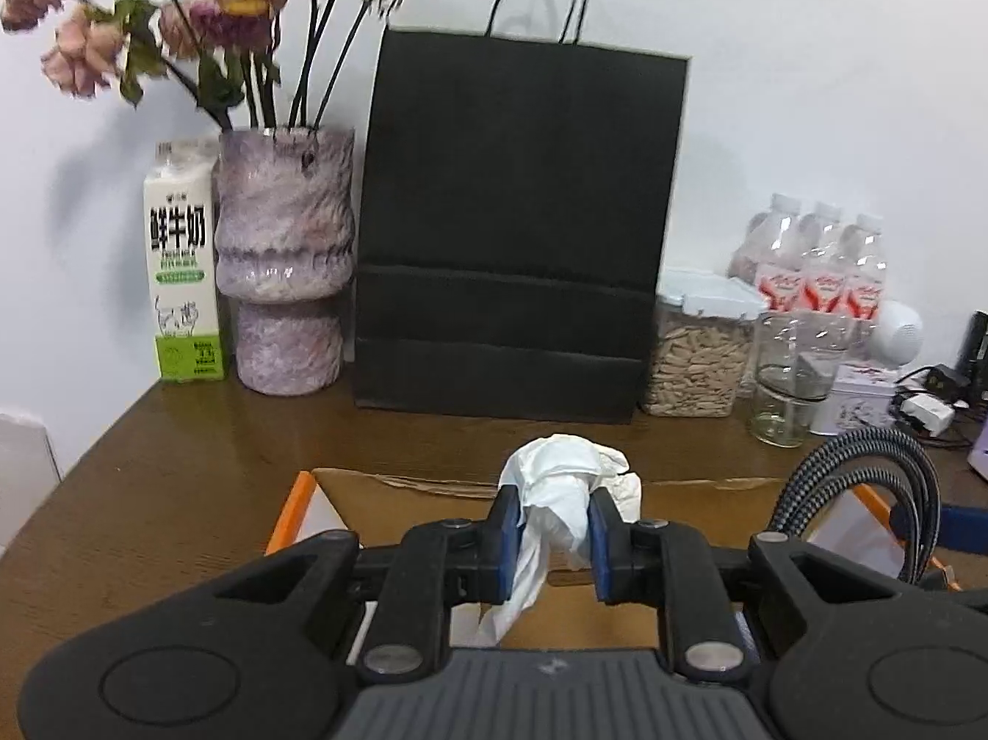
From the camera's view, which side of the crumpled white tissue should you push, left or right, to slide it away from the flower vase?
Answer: left
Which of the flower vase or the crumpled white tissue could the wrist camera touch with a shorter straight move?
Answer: the crumpled white tissue
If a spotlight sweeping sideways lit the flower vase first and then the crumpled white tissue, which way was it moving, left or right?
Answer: right
